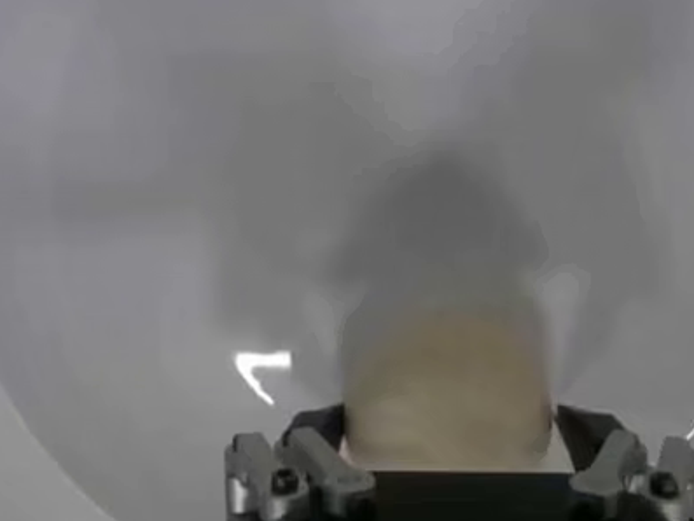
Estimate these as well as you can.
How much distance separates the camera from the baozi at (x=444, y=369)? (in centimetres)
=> approx. 22.5 centimeters
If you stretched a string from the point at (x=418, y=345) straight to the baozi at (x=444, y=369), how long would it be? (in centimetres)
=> approx. 1.5 centimeters
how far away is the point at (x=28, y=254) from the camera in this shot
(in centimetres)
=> approx. 22.6 centimeters
